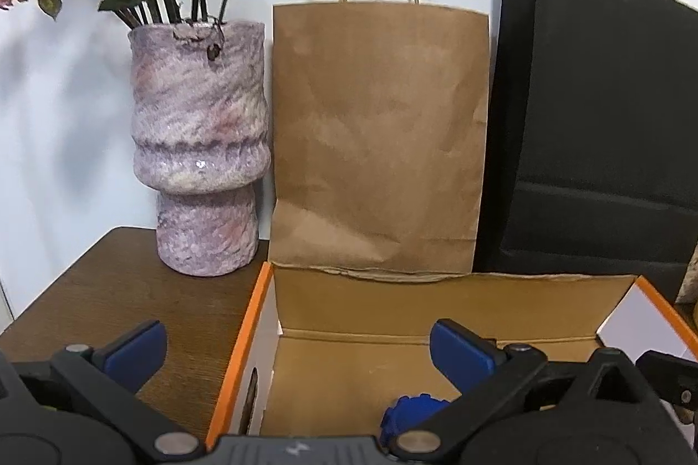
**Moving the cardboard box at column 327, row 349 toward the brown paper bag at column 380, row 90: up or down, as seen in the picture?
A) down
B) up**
B) up

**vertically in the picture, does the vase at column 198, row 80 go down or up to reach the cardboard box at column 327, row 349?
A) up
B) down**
B) down

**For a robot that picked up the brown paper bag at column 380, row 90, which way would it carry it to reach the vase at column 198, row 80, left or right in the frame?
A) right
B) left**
B) left

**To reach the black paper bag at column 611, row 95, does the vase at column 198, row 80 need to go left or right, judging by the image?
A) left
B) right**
B) right

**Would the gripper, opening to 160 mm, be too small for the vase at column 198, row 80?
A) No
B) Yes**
A) No

